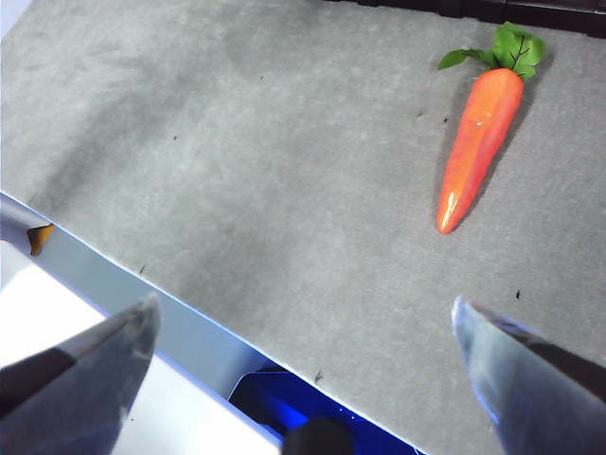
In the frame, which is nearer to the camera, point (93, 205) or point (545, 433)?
point (545, 433)

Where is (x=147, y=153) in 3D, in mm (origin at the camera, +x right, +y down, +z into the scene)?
(-192, -86, 504)

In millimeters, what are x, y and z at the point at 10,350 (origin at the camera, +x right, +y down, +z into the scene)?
(-330, 137, 470)

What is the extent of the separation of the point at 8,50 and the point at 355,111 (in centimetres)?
65.7

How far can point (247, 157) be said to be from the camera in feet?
1.47

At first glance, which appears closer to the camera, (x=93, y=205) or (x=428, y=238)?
(x=428, y=238)

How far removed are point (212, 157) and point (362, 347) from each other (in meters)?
0.26

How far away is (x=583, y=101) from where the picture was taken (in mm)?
348

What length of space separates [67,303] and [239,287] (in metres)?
0.21

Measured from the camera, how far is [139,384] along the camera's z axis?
11.7cm

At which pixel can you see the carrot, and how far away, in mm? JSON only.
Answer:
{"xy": [478, 142], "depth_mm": 336}

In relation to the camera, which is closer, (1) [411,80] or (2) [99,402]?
(2) [99,402]

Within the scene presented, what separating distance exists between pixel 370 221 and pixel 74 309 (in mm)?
333

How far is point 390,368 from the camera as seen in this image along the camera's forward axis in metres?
0.32

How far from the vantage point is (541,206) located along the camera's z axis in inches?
12.97

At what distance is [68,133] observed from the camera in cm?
57.1

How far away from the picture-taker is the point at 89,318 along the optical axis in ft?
1.48

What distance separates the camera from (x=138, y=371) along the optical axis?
11.5 cm
